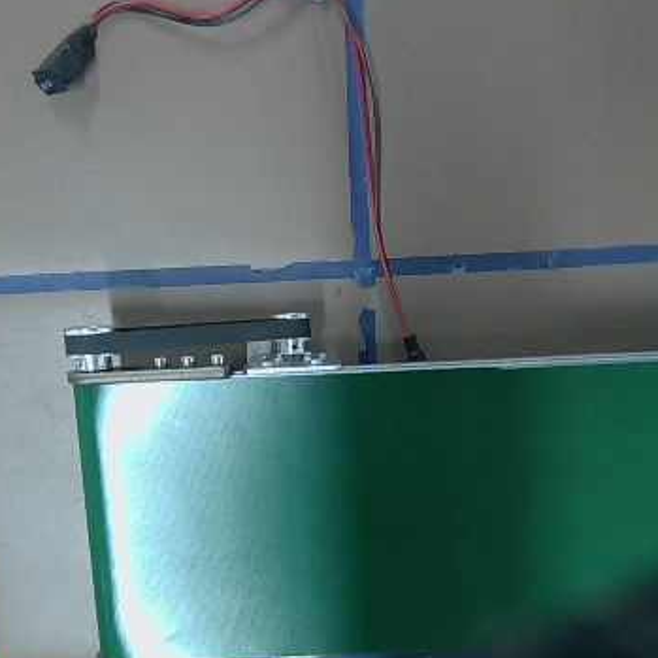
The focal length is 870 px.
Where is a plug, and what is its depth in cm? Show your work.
Location: (68, 61)
Edge pixels: (41, 90), (95, 35)
Size in pixels = √((95 − 41)² + (90 − 35)²) = 77 px
True size ≈ 4.2 cm
Depth = focal length × true size / size in pixels = 870 × 4.2 / 77 = 47.5 cm
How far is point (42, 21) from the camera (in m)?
0.463
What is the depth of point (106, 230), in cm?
48.6
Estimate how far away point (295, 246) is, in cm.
48.6
